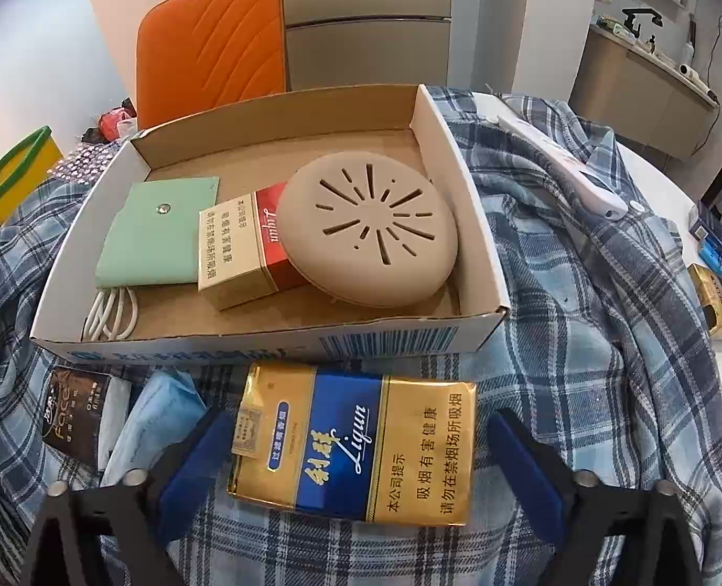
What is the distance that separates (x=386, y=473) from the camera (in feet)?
0.308

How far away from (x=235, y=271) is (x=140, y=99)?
24.66 inches

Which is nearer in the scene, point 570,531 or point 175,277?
point 570,531

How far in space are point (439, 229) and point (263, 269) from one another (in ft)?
0.257

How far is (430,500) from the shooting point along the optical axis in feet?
0.287

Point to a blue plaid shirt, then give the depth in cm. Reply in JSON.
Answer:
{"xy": [597, 332], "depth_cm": 12.4}

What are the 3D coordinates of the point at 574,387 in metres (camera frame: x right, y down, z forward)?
(0.101, 0.042, 0.122)

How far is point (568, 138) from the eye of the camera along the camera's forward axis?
0.217 m

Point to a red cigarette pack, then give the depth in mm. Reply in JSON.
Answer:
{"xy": [240, 249], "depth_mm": 143}

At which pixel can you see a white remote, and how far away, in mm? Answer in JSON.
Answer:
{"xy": [566, 170], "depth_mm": 158}

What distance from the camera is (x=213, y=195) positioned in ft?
0.627

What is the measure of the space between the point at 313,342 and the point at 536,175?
167 millimetres

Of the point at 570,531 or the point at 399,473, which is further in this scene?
the point at 399,473

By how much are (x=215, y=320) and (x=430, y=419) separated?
0.366 feet

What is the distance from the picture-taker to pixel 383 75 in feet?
2.576

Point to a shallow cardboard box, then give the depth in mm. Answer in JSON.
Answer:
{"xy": [482, 259], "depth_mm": 117}

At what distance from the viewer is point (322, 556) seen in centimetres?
9.3

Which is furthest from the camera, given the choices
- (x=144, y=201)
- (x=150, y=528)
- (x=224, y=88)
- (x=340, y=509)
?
(x=224, y=88)

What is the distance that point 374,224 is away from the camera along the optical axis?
5.19 inches

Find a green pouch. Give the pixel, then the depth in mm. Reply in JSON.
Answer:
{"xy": [157, 238], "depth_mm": 157}

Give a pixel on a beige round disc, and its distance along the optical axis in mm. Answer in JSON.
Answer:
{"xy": [372, 228], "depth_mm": 131}

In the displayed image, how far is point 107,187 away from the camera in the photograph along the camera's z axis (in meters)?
0.177

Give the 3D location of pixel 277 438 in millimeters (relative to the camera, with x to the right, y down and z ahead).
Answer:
(-30, 51, 103)
